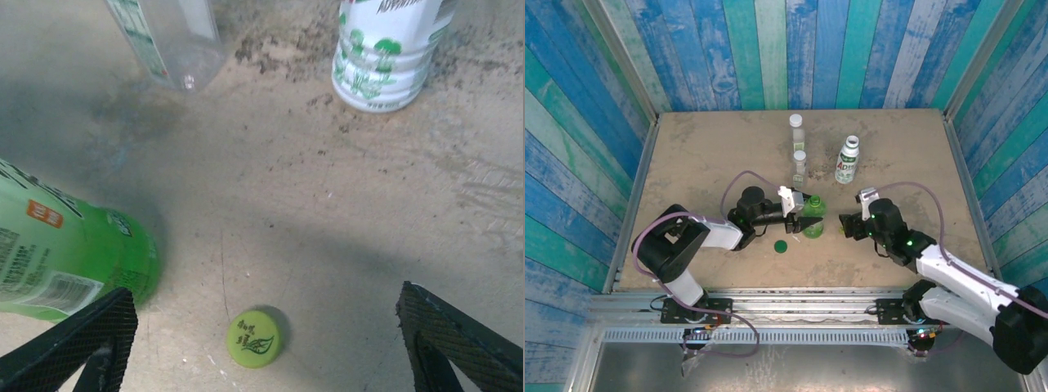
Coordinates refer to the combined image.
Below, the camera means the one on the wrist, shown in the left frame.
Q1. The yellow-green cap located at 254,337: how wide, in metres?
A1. 0.03 m

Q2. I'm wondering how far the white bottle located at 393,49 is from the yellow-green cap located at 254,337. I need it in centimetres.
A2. 18 cm

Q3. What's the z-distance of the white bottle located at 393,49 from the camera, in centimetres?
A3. 18 cm

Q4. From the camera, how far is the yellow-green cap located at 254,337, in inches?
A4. 7 in

